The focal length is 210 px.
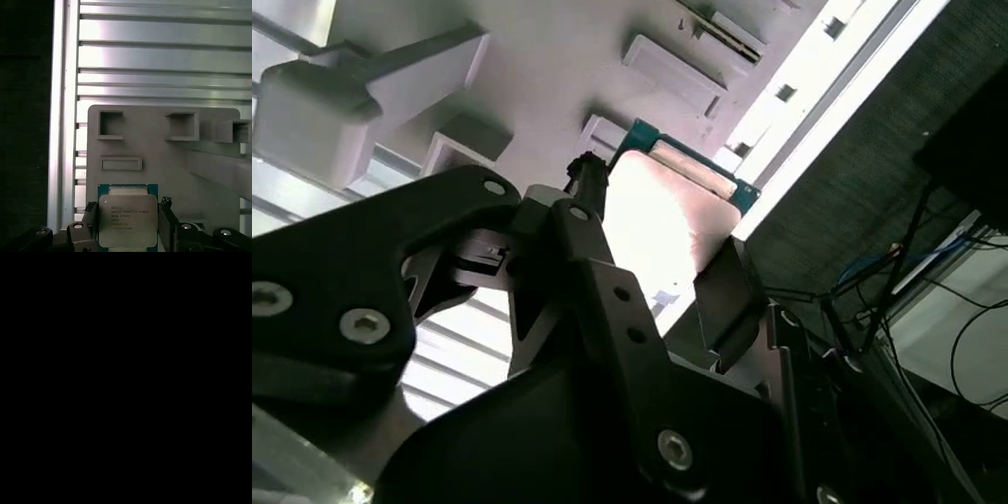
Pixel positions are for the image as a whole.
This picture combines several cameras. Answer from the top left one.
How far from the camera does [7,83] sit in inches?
43.18

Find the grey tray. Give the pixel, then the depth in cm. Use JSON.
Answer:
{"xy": [168, 157], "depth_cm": 29.4}

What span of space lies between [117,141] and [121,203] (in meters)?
0.145

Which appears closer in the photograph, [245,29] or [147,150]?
[147,150]

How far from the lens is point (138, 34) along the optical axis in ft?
0.999

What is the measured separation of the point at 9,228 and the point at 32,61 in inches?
35.65

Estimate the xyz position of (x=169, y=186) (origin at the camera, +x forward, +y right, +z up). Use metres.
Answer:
(0.293, 0.060, -0.084)

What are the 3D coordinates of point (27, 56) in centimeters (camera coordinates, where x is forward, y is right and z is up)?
(110.0, -53.1, 37.5)

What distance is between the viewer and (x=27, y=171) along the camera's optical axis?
3.542 feet

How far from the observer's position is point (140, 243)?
0.149 m

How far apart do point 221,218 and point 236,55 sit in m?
0.238

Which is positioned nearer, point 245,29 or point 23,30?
point 245,29

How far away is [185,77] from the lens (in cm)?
30.9

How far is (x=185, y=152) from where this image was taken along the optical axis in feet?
0.970

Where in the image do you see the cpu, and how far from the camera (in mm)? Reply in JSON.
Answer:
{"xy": [128, 215], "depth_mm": 149}

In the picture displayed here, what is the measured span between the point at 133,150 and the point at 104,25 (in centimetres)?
18.5

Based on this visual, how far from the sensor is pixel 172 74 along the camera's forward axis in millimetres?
307

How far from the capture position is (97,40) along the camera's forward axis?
30.0 cm

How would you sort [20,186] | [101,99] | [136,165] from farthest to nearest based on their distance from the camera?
1. [20,186]
2. [101,99]
3. [136,165]
